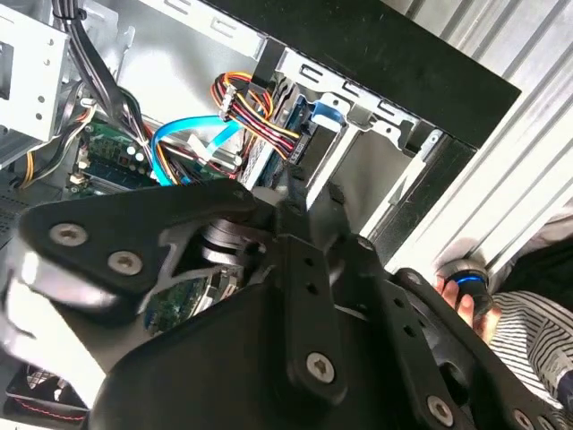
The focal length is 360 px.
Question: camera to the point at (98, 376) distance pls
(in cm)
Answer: About 6 cm.

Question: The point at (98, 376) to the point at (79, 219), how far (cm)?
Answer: roughly 3 cm

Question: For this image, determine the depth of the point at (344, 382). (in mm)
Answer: 63 mm.

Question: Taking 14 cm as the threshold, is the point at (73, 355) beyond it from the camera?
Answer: No.

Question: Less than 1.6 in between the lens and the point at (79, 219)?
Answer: No.

